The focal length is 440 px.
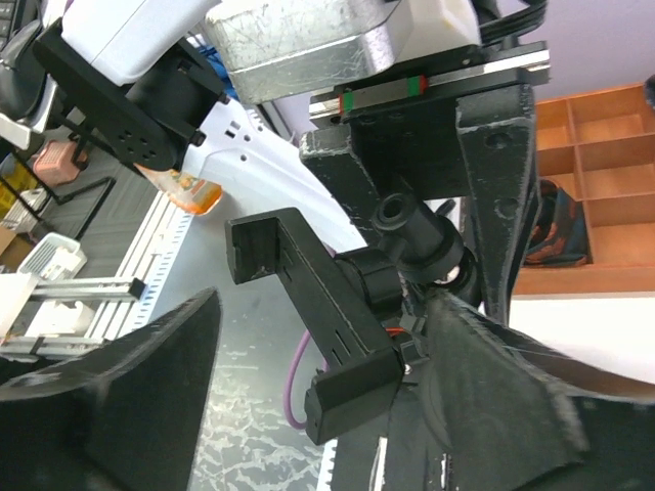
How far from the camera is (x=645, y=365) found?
0.408m

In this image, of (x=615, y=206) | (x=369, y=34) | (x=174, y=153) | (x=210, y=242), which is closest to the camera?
(x=369, y=34)

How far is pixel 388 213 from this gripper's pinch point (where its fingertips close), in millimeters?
44

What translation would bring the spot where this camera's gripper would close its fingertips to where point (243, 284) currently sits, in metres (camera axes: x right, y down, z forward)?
(-0.123, 0.041, 0.505)

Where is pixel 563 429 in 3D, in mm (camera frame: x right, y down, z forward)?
(33, 26, 61)

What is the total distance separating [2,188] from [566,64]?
3.035 metres

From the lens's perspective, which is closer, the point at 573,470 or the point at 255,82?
the point at 573,470

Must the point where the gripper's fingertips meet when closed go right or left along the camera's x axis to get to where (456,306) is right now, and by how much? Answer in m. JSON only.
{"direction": "right", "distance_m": 0.037}

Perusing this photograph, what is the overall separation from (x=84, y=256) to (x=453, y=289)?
8.121ft

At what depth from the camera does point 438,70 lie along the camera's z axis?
141 mm

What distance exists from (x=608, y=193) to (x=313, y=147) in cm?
49.0

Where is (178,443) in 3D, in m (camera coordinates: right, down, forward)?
(-0.035, 0.046, 0.103)

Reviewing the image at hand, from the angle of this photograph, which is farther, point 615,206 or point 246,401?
point 246,401

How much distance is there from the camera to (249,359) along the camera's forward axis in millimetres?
575

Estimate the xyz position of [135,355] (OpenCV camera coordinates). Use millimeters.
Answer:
(-38, 22, 88)

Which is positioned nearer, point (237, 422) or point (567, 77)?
point (237, 422)

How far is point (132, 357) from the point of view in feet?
0.286

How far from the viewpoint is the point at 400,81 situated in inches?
5.72

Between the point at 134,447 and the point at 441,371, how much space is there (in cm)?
8.0

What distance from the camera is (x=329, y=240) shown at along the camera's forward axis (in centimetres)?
41.2

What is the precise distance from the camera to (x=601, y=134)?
55.9 cm

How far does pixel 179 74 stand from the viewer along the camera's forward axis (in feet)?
1.163

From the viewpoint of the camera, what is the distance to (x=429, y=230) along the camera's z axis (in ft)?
0.540

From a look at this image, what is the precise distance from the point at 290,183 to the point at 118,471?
319 millimetres

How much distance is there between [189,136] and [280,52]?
27.2 cm

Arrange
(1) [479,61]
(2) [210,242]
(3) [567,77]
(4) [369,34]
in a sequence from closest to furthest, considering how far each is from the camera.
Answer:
(4) [369,34] < (1) [479,61] < (3) [567,77] < (2) [210,242]

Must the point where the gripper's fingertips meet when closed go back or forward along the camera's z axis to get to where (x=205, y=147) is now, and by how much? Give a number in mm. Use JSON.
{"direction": "forward", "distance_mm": 208}
